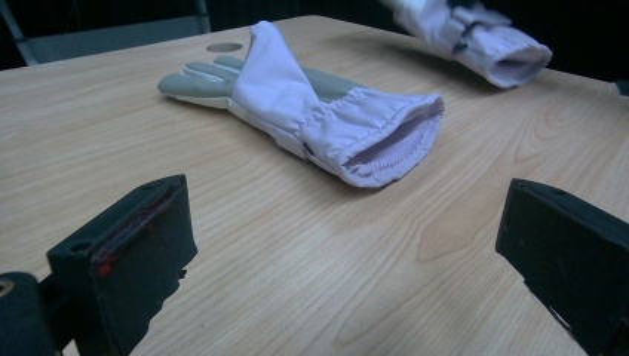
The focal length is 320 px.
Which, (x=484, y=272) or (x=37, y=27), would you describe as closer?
(x=484, y=272)

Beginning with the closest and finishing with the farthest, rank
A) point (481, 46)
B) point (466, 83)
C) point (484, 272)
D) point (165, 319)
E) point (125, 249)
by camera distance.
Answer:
point (125, 249) < point (165, 319) < point (484, 272) < point (481, 46) < point (466, 83)

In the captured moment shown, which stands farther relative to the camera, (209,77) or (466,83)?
(466,83)

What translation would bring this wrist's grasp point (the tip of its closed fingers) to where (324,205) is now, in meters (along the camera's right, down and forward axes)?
(-0.004, 0.010, 0.079)

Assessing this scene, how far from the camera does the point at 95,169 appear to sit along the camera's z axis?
0.216 m

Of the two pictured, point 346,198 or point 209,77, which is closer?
point 346,198

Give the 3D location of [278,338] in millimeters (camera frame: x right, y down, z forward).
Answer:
(-14, 64, 127)

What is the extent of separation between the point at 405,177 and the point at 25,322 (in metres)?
0.199

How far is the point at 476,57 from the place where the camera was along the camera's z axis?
0.316 meters

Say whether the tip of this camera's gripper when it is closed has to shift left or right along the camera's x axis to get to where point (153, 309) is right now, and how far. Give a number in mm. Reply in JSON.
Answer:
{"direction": "left", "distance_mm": 47}

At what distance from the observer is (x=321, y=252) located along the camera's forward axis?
16.3 cm

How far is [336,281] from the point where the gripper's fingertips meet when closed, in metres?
0.056

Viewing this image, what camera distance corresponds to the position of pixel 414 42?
476 mm

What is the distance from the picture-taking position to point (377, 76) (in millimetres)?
364

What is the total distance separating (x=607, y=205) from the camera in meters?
0.193

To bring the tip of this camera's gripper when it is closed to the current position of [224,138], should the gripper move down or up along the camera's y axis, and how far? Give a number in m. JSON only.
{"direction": "up", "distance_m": 0.037}

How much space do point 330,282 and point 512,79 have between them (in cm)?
31.2

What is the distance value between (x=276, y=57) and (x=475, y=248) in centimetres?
20.1

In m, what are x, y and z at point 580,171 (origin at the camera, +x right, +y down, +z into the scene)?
(0.187, -0.004, 0.222)

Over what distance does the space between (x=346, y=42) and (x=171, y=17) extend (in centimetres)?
129.0

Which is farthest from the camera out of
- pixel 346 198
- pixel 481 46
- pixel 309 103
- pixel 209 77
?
pixel 481 46

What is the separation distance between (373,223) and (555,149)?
173 millimetres

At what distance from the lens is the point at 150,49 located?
43.9 cm

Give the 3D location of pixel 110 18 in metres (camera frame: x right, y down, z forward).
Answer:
(-0.849, -0.666, 1.334)

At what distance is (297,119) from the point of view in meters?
0.216

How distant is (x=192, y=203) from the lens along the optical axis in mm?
190

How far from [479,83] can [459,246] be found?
0.254 metres
